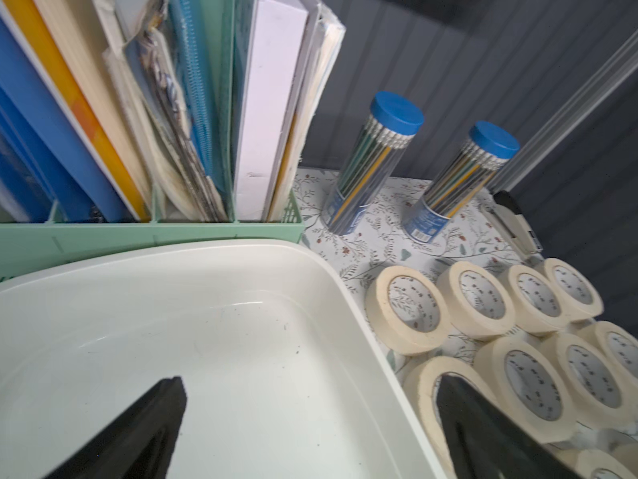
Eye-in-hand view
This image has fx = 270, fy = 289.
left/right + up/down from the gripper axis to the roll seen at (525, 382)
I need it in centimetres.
Move the gripper 30.8 cm to the right and 25.4 cm down.
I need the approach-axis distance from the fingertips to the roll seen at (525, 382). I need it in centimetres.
About 19.0 cm along the axis.
